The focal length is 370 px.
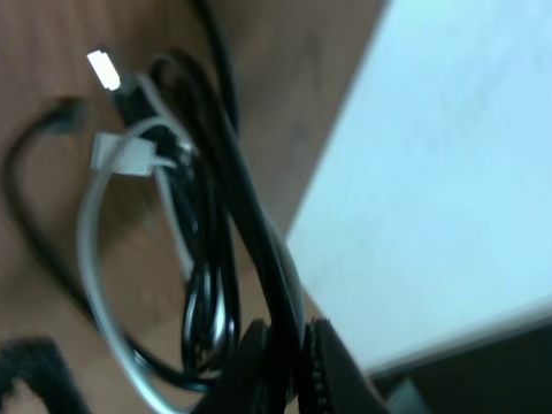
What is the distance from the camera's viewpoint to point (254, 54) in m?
0.351

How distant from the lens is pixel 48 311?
52.3 cm

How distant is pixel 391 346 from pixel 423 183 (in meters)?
0.403

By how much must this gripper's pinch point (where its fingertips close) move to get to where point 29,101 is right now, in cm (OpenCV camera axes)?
(-17.3, -10.6, 16.8)

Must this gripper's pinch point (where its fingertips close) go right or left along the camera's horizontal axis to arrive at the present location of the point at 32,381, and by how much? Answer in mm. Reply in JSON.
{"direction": "left", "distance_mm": 87}

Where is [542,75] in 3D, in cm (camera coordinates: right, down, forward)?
(23.0, -11.4, 31.0)

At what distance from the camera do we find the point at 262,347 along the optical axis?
77mm

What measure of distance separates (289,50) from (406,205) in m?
0.274

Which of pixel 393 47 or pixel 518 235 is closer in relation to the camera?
pixel 518 235

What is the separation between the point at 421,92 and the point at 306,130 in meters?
0.168

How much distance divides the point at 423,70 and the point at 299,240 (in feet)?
1.738

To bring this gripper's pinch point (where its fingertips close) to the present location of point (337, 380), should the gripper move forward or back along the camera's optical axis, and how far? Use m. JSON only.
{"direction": "back", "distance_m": 0.031}

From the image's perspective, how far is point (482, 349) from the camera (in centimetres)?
56.6

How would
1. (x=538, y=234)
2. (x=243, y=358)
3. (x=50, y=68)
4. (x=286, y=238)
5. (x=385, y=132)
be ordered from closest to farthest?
(x=243, y=358), (x=50, y=68), (x=538, y=234), (x=385, y=132), (x=286, y=238)

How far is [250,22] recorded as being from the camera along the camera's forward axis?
315 millimetres

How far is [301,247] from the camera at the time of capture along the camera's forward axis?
88.1cm

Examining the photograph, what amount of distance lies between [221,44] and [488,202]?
1.074ft

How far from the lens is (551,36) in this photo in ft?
0.960

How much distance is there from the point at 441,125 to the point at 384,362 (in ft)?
1.853

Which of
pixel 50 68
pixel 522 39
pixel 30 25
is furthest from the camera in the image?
pixel 522 39

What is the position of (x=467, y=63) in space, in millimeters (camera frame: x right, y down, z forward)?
(190, -142, 361)

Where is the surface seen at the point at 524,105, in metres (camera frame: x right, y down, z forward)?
(0.230, -0.094, 0.332)

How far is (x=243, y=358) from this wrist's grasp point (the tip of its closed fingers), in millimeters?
26

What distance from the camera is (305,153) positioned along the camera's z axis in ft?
1.937

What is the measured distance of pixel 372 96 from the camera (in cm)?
48.6

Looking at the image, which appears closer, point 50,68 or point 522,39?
point 50,68

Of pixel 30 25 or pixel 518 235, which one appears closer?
pixel 30 25
